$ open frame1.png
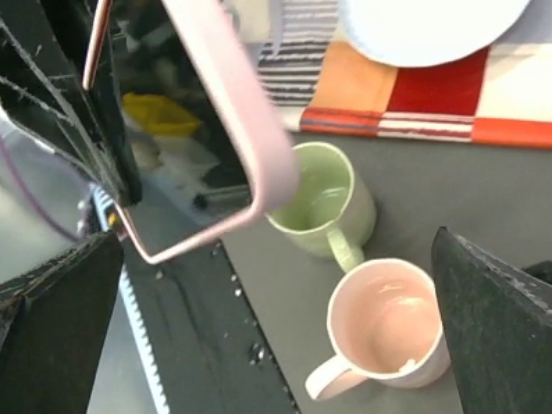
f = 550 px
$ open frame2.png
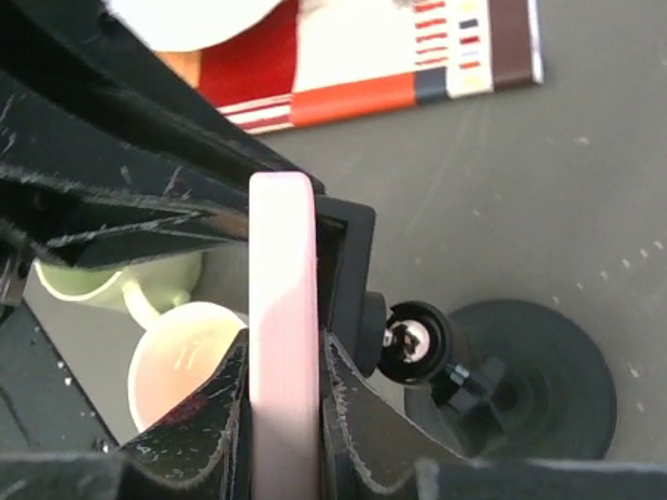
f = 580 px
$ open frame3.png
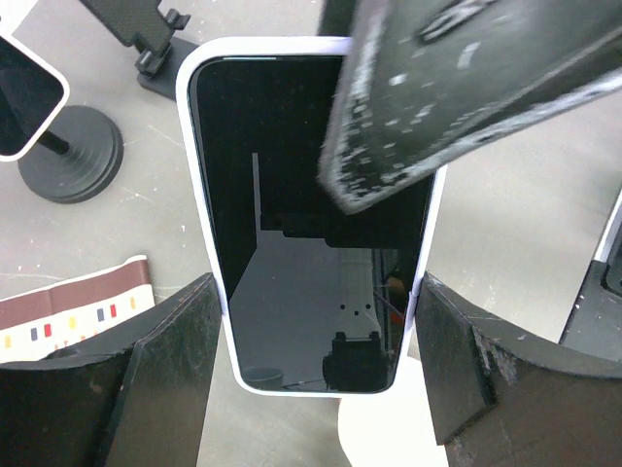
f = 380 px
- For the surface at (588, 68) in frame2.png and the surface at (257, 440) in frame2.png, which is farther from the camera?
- The surface at (588, 68) in frame2.png is the farther one.
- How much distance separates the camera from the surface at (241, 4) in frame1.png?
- 0.728 m from the camera.
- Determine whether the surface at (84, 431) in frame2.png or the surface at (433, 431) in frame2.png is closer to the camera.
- the surface at (433, 431) in frame2.png
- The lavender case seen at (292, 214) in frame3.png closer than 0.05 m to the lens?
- no
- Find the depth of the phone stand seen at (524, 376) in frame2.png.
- Somewhere near 0.328 m.
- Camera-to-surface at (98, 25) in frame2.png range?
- 0.130 m, roughly.
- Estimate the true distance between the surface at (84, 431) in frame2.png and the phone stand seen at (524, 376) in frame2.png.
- The distance is about 0.329 m.
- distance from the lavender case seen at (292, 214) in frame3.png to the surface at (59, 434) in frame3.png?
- It comes to 0.079 m.
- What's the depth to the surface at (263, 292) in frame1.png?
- The depth is 0.552 m.
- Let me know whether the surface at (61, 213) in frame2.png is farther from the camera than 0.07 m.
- yes
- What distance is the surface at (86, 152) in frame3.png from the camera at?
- It's 0.401 m away.
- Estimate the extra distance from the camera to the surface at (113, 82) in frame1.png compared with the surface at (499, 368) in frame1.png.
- About 0.068 m.
